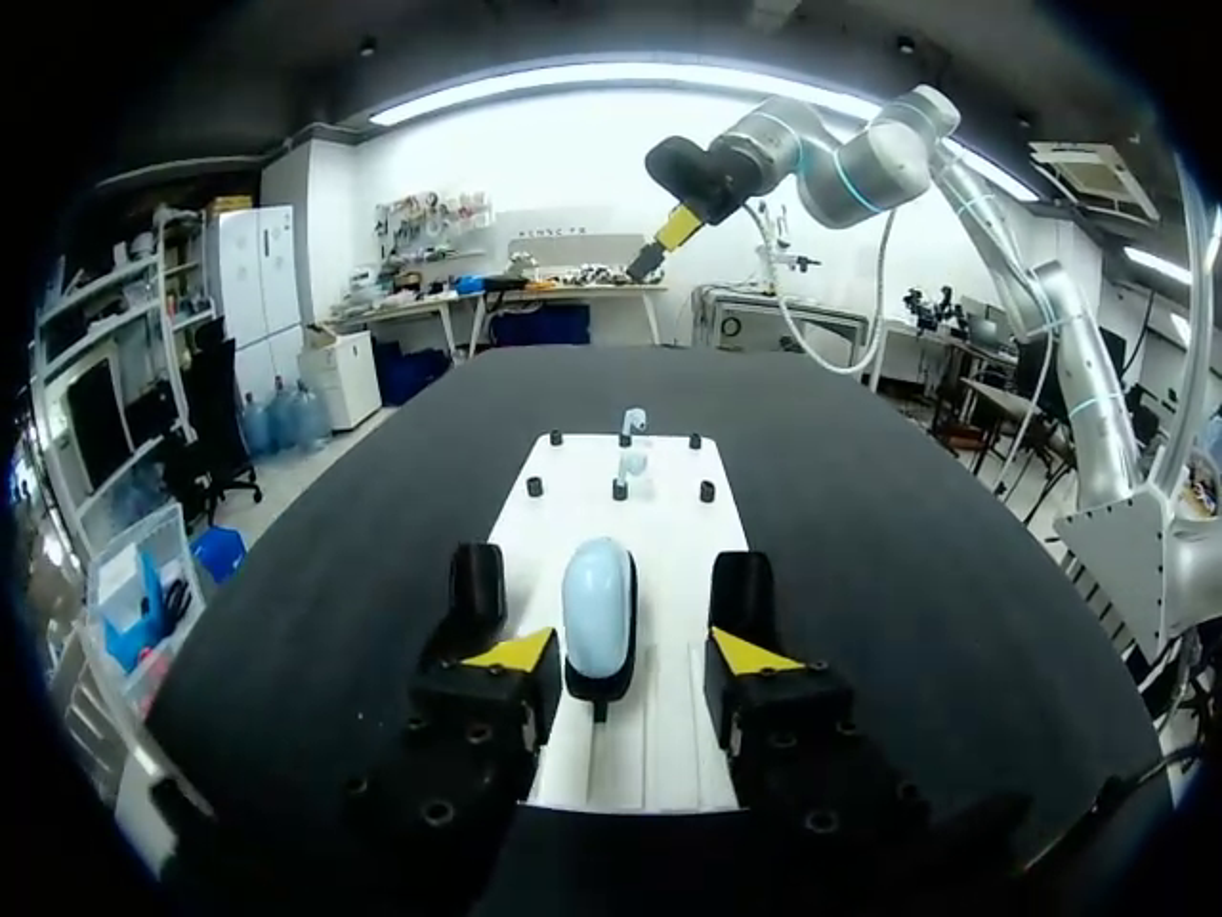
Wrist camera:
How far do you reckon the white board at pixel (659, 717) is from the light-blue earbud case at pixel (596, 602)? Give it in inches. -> roughly 2.4 in
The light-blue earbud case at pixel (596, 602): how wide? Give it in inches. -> roughly 0.9 in
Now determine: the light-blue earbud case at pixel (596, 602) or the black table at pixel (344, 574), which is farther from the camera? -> the black table
